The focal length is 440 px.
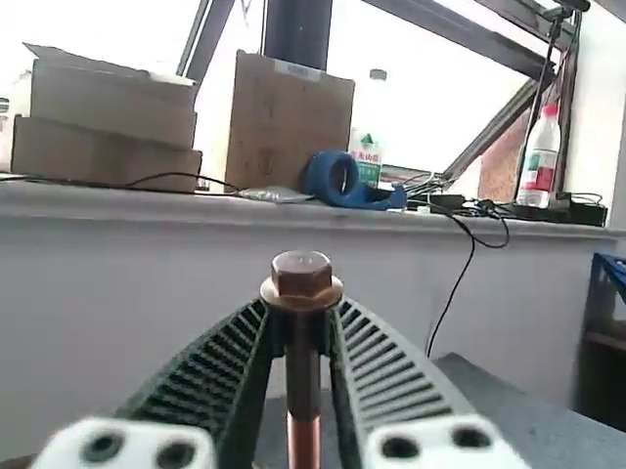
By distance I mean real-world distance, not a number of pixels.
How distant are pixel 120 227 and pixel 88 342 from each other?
11.9cm

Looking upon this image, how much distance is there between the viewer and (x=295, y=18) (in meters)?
0.693

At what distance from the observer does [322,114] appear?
64.1 centimetres

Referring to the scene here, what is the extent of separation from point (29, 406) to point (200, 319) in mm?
179

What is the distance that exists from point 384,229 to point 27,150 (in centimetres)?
44.9

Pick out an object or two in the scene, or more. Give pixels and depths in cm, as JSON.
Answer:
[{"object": "bolt", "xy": [301, 278], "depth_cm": 12.1}]

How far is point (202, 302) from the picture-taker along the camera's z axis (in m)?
0.511

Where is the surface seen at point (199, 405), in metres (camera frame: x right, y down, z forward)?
(-0.020, 0.034, 0.085)

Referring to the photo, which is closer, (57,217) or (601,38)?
(57,217)

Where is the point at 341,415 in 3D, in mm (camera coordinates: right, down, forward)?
(7, 38, 90)

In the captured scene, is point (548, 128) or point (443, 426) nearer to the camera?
point (443, 426)

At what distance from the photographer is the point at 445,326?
75.3 cm

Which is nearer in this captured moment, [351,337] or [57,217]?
[351,337]

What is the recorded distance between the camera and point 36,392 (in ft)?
1.376

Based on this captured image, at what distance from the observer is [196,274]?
0.500 m

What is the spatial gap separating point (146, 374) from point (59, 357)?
3.66 inches

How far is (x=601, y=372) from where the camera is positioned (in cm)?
106.7

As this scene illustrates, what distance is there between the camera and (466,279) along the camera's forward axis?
77.0 centimetres
